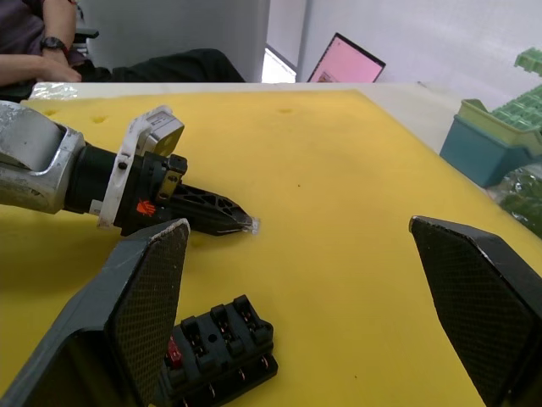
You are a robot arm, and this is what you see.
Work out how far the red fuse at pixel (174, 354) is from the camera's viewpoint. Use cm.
16.9 centimetres
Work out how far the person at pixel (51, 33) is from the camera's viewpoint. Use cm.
88.3 centimetres
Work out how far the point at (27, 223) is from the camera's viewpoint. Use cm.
25.4 centimetres
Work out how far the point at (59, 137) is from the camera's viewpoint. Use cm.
22.7 centimetres
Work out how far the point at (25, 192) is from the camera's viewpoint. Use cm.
21.3 centimetres
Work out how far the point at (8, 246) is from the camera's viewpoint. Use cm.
23.5 centimetres
